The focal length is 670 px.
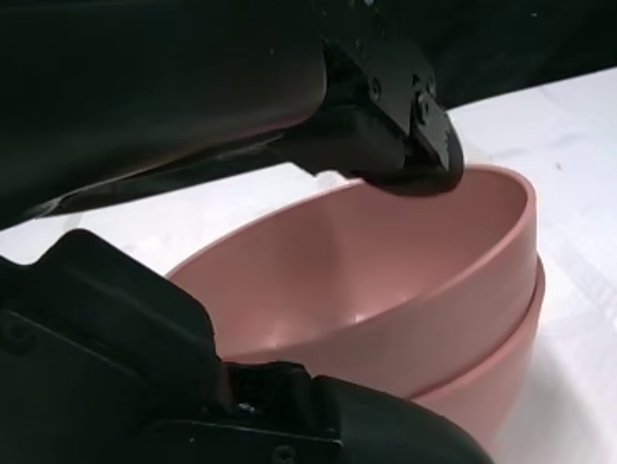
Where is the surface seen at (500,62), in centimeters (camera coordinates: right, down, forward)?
(22.8, -19.9, 78.9)

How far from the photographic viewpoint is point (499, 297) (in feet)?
0.509

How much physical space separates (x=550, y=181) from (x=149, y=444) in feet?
1.065

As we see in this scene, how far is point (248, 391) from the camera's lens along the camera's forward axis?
10.6cm

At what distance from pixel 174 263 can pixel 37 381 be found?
0.987 feet

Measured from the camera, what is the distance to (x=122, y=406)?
89mm

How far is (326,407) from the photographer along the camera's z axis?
0.334 feet

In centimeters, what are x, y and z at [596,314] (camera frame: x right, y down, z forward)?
(11.3, 3.2, 25.3)

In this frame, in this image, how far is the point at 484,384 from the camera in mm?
161

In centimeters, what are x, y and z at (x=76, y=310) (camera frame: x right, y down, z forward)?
(-3.1, 1.1, 9.0)

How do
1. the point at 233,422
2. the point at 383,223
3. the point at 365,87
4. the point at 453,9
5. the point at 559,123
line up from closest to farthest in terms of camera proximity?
the point at 233,422 → the point at 365,87 → the point at 383,223 → the point at 559,123 → the point at 453,9

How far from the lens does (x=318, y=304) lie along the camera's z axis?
249 mm

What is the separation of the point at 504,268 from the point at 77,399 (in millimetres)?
102

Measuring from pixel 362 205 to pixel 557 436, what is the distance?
103mm

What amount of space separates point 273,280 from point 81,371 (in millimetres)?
158

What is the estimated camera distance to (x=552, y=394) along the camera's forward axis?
0.219 metres

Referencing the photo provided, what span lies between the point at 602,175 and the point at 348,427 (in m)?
0.313

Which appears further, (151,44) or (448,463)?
(448,463)

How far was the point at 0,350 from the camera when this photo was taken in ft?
0.272

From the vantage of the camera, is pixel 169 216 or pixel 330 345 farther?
pixel 169 216

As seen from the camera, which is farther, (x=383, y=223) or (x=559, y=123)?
(x=559, y=123)

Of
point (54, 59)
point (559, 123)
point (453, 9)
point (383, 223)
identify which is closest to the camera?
point (54, 59)

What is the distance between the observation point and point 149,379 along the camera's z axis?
9.1cm
